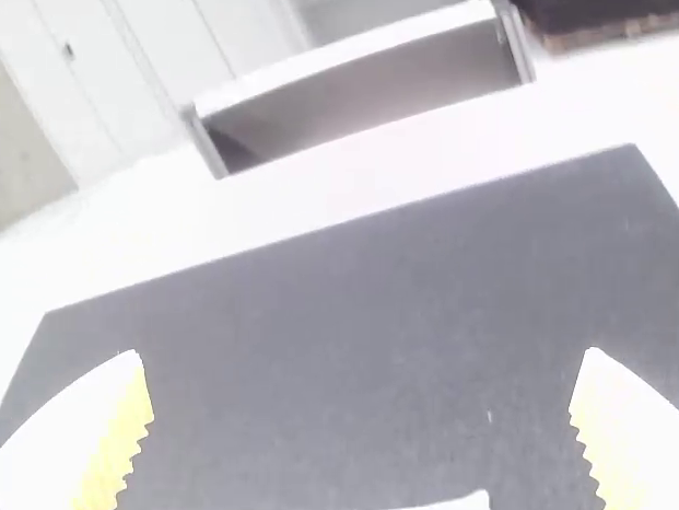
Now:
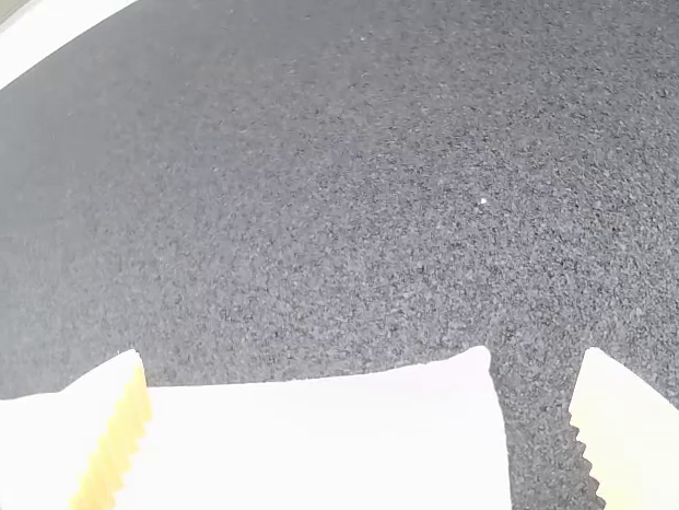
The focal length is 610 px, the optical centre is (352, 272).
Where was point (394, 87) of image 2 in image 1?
[436, 343]
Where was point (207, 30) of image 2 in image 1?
[300, 284]
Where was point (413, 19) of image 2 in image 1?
[450, 294]
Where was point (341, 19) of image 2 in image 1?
[401, 291]
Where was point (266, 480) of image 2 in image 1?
out of view
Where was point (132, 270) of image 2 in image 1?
[251, 447]
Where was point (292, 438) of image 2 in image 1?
out of view
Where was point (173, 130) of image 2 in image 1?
[279, 358]
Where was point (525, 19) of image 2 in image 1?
[523, 295]
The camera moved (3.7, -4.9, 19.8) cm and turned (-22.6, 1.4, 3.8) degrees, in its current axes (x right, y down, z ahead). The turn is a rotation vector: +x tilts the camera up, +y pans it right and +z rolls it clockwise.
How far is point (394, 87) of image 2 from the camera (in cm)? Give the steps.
In image 1: (436, 343)
Lens distortion: too large to triangulate
Depth ≈ 34.8 cm
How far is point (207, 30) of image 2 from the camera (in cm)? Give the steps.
In image 1: (300, 284)
Lens distortion: too large to triangulate
Depth ≈ 46.1 cm
